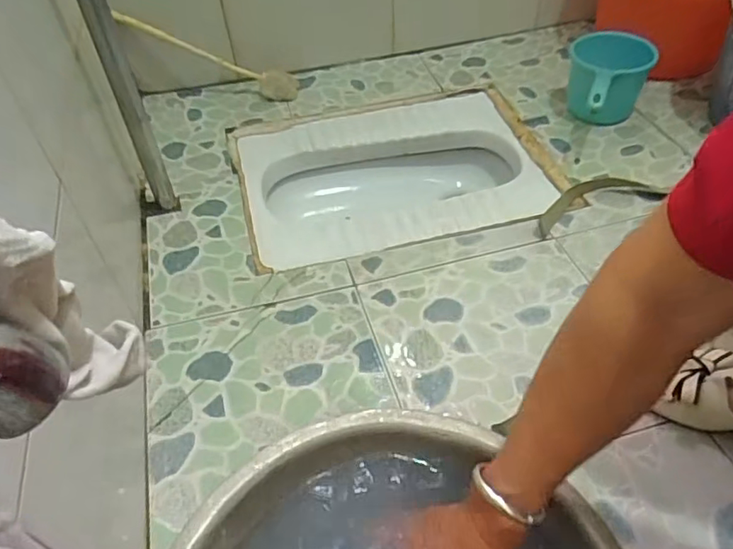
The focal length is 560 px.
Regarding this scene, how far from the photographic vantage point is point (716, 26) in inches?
40.56

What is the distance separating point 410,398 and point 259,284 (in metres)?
0.267

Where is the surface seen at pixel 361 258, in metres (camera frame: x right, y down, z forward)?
(-0.007, -0.023, 0.807)

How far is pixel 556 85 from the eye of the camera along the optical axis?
43.26 inches

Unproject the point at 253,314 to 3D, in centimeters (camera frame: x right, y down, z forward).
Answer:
(-14.7, 5.2, 73.9)

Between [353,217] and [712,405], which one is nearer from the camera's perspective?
[712,405]

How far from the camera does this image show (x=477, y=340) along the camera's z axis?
69.3cm

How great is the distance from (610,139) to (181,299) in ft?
2.454

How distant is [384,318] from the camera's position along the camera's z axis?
28.62 inches

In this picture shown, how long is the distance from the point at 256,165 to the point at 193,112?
0.205 metres

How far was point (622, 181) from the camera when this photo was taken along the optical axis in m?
0.868

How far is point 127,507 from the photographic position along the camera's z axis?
0.561 metres

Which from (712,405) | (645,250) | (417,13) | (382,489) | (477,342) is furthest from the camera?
(417,13)

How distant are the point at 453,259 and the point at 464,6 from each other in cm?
84.5

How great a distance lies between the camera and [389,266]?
794 mm

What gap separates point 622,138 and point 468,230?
0.354m

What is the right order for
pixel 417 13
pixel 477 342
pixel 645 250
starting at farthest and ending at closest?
pixel 417 13, pixel 477 342, pixel 645 250

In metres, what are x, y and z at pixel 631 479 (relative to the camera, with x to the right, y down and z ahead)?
(0.269, 0.208, 0.572)

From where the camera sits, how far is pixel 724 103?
37.83 inches

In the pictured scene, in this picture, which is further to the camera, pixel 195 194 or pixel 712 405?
pixel 195 194

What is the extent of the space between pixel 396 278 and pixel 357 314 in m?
0.083

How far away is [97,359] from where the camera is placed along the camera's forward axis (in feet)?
0.539

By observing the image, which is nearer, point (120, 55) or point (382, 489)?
point (382, 489)
